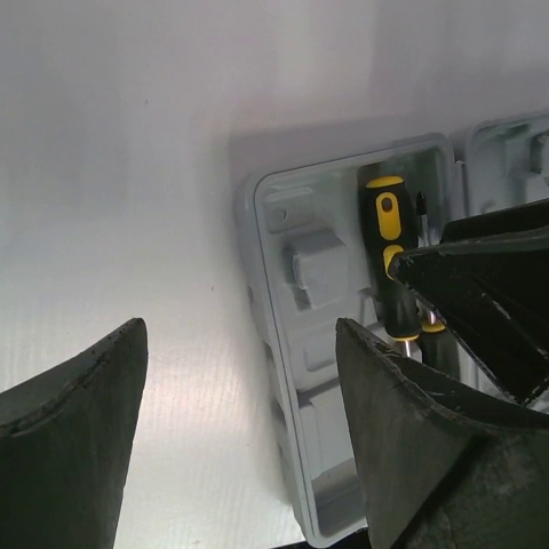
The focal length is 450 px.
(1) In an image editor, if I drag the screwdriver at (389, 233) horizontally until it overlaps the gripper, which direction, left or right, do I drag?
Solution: Left
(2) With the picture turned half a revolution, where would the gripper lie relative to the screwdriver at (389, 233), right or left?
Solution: Right
